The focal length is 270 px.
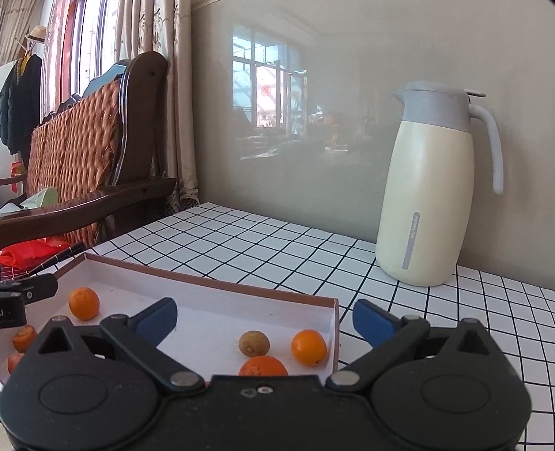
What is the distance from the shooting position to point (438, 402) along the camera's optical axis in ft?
0.139

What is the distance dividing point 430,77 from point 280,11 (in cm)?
33.3

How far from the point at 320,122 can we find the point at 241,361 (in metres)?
0.432

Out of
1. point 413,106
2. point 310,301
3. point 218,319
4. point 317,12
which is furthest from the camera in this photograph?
point 317,12

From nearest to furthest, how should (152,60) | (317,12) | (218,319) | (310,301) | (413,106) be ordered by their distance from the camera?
1. (310,301)
2. (218,319)
3. (413,106)
4. (317,12)
5. (152,60)

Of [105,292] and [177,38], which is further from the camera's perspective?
[177,38]

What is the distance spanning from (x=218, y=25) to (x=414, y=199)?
59.7 centimetres

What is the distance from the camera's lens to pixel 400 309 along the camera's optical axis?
29.8 cm

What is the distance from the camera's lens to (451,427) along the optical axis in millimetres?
35

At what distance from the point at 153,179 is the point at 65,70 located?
1.668m

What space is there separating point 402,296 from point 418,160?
175mm

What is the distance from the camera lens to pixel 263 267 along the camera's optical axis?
388 mm

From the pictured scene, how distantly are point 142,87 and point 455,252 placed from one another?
28.07 inches

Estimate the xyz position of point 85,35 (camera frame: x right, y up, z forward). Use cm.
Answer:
(-135.1, 139.8, 122.4)

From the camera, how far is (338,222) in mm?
533

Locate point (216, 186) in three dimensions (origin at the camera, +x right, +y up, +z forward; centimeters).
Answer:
(-15.5, 10.1, 68.4)

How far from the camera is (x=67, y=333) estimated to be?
6.2 cm

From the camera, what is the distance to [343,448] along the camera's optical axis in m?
0.035

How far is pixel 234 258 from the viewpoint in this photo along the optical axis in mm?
411

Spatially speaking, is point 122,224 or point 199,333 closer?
point 199,333

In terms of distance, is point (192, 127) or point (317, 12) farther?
point (192, 127)

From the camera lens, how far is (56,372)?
4.3 cm

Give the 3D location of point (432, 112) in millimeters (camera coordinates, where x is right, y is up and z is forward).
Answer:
(191, 140, 276)
